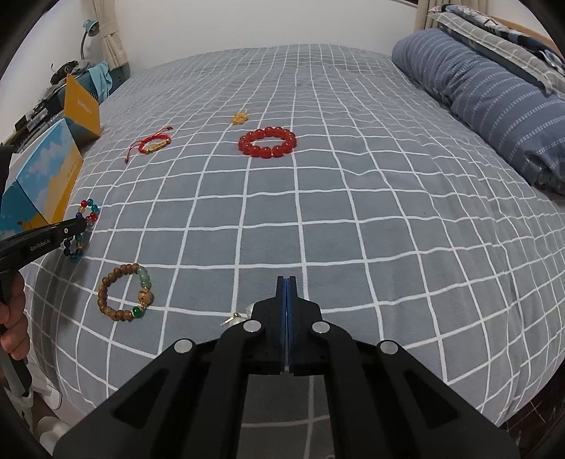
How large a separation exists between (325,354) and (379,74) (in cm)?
91.6

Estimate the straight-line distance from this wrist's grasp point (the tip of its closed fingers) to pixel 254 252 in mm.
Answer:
45

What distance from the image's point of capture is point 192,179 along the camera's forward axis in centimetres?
21.3

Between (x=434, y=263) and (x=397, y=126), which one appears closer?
(x=434, y=263)

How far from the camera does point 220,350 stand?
0.204ft

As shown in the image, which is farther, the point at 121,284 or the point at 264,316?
the point at 121,284

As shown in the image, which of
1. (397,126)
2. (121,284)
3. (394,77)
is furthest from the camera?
(394,77)

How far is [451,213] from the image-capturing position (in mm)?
186

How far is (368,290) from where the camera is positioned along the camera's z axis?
0.144 meters

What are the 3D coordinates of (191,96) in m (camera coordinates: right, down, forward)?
(-0.262, -0.363, 0.469)

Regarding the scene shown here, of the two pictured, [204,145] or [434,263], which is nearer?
[434,263]

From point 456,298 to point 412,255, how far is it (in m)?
0.054

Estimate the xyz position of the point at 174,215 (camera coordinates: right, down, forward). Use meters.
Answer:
(-0.107, -0.014, 0.186)

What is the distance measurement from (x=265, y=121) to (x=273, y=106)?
0.267ft

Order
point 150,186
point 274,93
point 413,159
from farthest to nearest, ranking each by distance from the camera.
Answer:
point 274,93
point 413,159
point 150,186

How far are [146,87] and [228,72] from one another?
43.7 cm

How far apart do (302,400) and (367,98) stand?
0.559 meters

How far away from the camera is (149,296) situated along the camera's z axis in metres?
0.131

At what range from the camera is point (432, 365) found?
99mm

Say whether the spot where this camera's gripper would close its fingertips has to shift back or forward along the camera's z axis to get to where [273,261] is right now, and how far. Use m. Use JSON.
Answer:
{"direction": "forward", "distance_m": 0.027}

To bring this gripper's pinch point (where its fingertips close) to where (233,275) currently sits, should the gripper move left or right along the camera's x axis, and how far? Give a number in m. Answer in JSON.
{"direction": "left", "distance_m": 0.039}

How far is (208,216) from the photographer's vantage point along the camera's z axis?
0.604ft

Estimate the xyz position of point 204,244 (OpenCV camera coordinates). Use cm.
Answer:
(-6.7, 1.2, 16.6)

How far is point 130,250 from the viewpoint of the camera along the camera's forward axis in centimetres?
16.4

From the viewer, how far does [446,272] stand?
144 millimetres

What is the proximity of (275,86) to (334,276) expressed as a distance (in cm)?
52.3

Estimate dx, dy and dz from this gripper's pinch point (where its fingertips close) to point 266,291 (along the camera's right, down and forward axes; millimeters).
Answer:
(-15, 5, 13)
